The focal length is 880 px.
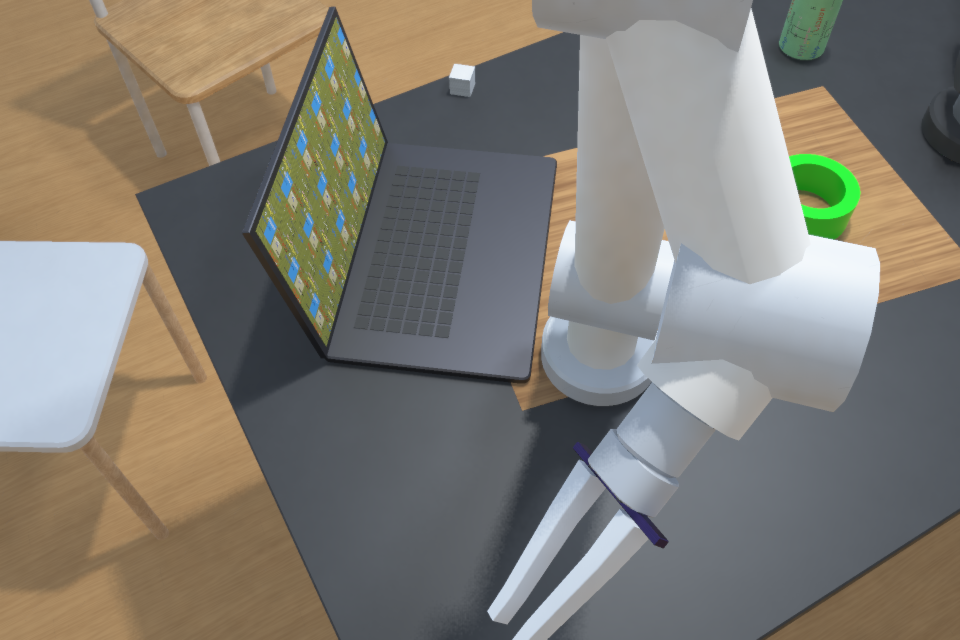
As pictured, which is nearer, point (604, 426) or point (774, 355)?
point (774, 355)

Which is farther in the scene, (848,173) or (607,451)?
(848,173)

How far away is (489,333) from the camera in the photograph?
100.9cm

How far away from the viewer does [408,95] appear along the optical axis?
4.149ft

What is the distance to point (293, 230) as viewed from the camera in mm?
915

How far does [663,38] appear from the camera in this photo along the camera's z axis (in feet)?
1.465

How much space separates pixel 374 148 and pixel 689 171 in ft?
2.393

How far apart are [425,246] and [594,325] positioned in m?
0.294

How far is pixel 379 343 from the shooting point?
39.52 inches

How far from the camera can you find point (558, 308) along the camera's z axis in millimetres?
864

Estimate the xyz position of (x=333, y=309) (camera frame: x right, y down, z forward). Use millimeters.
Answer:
(-169, -12, 1012)

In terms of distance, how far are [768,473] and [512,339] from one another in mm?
310

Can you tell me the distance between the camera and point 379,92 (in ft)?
8.595

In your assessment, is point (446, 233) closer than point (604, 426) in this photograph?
No

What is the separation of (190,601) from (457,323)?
1.076m

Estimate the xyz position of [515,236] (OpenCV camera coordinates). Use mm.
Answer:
(44, -104, 1093)

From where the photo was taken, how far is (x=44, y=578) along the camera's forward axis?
178.6 centimetres
